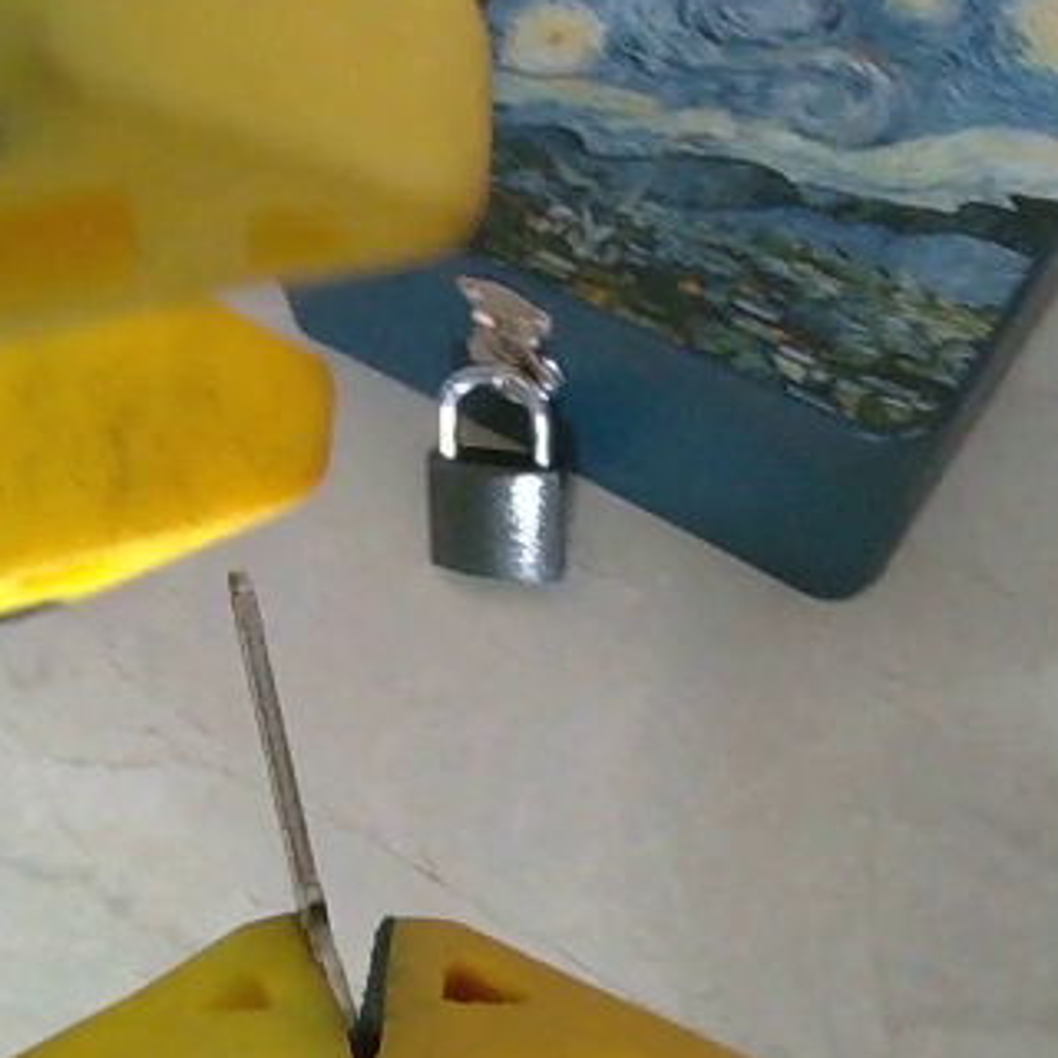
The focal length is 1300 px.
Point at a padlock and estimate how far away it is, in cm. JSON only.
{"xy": [497, 504], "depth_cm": 29.1}
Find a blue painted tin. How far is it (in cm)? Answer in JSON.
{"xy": [811, 130], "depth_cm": 26.0}
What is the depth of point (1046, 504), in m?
0.29
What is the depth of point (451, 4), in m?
0.07
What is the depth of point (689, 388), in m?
0.25
